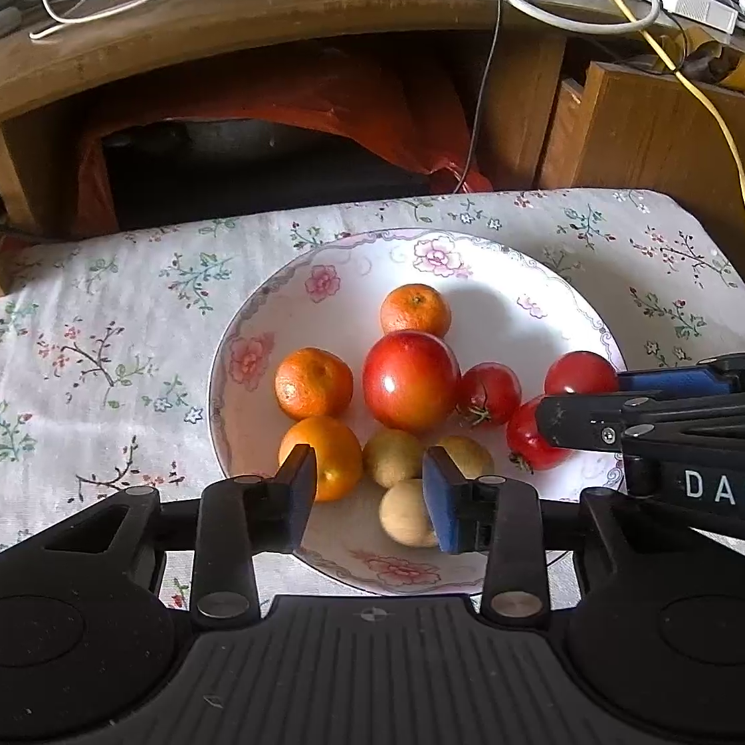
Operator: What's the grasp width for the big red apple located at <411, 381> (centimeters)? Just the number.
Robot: 3.9
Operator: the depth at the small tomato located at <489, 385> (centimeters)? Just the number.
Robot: 20.5
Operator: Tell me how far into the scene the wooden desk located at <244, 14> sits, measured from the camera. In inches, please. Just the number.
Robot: 8.9
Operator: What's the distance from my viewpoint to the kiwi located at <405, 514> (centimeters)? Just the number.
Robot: 16.9
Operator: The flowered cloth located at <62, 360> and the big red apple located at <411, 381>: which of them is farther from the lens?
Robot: flowered cloth
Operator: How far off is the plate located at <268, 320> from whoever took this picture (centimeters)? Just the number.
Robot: 23.1
